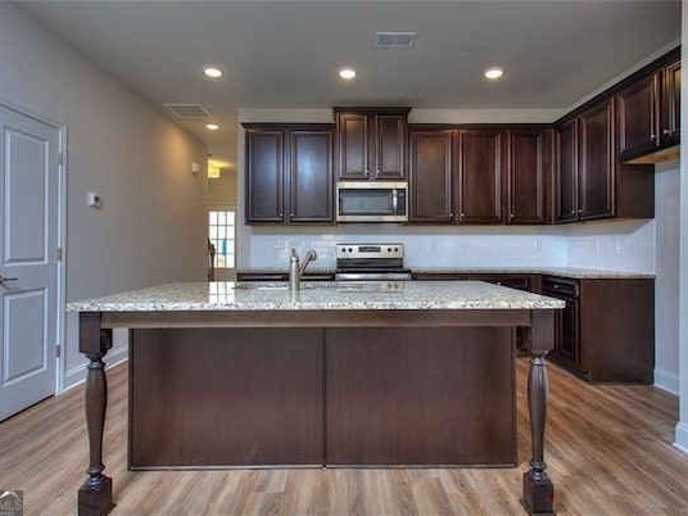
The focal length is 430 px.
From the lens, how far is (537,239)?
4.75 metres

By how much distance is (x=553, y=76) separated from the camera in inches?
148

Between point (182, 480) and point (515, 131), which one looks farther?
point (515, 131)

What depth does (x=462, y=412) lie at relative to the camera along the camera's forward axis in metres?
2.11

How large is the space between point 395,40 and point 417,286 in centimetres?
189

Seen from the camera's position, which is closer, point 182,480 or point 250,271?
point 182,480

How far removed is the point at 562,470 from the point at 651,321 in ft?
6.49

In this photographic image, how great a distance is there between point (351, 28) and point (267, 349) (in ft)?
7.39

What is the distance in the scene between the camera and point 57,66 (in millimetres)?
3279

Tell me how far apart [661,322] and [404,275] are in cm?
211

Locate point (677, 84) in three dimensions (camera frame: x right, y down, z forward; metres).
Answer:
(2.16, -1.13, 2.74)

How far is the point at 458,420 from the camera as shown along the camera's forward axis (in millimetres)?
2109

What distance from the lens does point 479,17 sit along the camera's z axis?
2.82 metres

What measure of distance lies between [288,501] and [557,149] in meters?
4.05

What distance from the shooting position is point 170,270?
17.4 feet

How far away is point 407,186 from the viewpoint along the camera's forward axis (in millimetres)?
4350

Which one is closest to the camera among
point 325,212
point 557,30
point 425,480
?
point 425,480

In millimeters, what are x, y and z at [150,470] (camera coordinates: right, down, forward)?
(-936, 1031, 2133)

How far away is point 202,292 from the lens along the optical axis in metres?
2.15

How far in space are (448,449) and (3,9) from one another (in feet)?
12.1

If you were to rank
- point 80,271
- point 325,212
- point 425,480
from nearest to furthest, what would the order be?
1. point 425,480
2. point 80,271
3. point 325,212

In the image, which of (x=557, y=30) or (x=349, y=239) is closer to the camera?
(x=557, y=30)

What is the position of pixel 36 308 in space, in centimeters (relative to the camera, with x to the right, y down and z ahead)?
(-212, 35, 306)
